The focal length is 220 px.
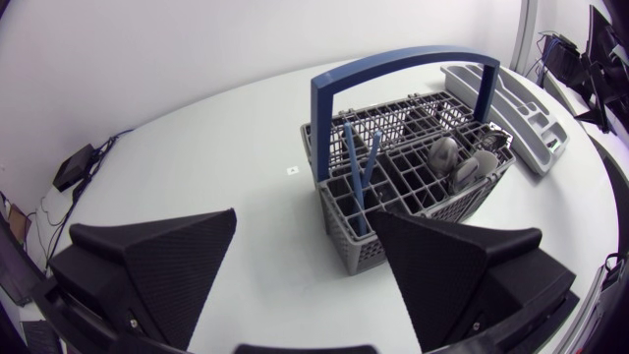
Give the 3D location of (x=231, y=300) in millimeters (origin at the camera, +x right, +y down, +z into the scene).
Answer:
(-93, 176, 230)

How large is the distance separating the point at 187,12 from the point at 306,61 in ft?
1.250

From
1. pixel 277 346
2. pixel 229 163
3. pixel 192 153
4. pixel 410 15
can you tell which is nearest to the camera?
pixel 277 346

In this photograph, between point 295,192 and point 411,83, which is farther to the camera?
point 411,83

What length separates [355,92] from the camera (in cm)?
49.8

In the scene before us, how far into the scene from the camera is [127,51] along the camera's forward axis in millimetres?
424

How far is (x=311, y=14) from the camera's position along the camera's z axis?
20.77 inches

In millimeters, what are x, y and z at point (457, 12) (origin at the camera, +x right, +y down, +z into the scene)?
(600, -584, 576)

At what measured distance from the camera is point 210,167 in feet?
1.305

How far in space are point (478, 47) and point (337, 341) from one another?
3.905 feet

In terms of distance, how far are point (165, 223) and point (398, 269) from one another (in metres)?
0.092

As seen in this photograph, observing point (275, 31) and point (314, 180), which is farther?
point (275, 31)

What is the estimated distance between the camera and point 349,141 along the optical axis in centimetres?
14.0

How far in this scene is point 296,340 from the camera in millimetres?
190

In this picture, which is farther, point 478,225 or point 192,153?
point 192,153

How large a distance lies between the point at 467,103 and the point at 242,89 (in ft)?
1.958

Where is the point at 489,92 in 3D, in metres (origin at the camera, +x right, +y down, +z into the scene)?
(0.209, -0.076, 0.179)

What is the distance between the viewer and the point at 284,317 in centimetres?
21.1

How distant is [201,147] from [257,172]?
0.167 meters

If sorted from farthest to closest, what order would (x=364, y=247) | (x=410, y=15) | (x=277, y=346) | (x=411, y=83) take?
(x=410, y=15)
(x=411, y=83)
(x=277, y=346)
(x=364, y=247)

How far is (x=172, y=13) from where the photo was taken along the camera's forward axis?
41.1 centimetres

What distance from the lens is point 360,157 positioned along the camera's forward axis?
200 millimetres

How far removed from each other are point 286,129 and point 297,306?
32.1 cm
